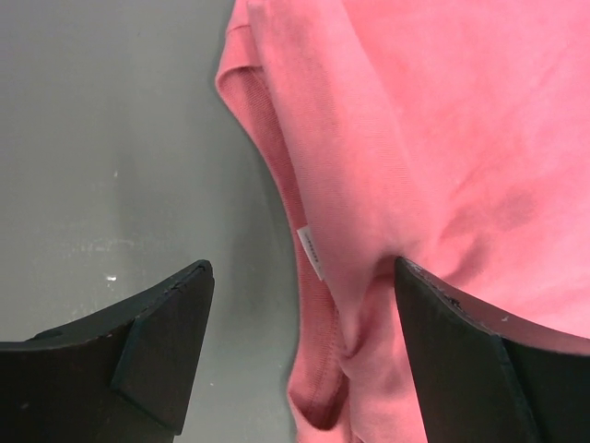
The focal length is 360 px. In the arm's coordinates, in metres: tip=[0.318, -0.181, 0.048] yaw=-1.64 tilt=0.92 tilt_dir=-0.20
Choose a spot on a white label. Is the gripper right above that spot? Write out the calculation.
White label: at (304, 233)
Where the gripper would land: (293, 263)
Offset right in the picture: about 0.004 m
Offset up in the picture: about 0.014 m
Picture right, in the arm's axes = (cos(yaw), sin(yaw)) = (cos(-1.64), sin(-1.64)) = (-0.069, -0.998)
Picture up, in the arm's axes = (-sin(yaw), cos(yaw)) = (0.998, -0.069)
Move = offset right * picture right + offset up * picture up = 0.004 * (-0.069, -0.998) + 0.014 * (0.998, -0.069) = (0.014, -0.005) m
Target = tip + move = (0.318, -0.181) + (0.014, -0.005) = (0.332, -0.186) m
Length of the move = sqrt(0.014^2 + (-0.005)^2) = 0.015 m
Lined up (within 0.02 m)? 0.015 < 0.02, so yes
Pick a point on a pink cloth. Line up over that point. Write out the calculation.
Pink cloth: at (418, 128)
Where the gripper would land: (293, 263)
Offset right in the picture: about 0.052 m
Offset up in the picture: about 0.060 m
Picture right, in the arm's axes = (cos(yaw), sin(yaw)) = (cos(-1.64), sin(-1.64)) = (-0.069, -0.998)
Picture up, in the arm's axes = (-sin(yaw), cos(yaw)) = (0.998, -0.069)
Move = offset right * picture right + offset up * picture up = 0.052 * (-0.069, -0.998) + 0.060 * (0.998, -0.069) = (0.056, -0.056) m
Target = tip + move = (0.318, -0.181) + (0.056, -0.056) = (0.374, -0.237) m
Length of the move = sqrt(0.056^2 + (-0.056)^2) = 0.079 m
Lined up before moving (within 0.02 m)? 0.079 >= 0.02, so no
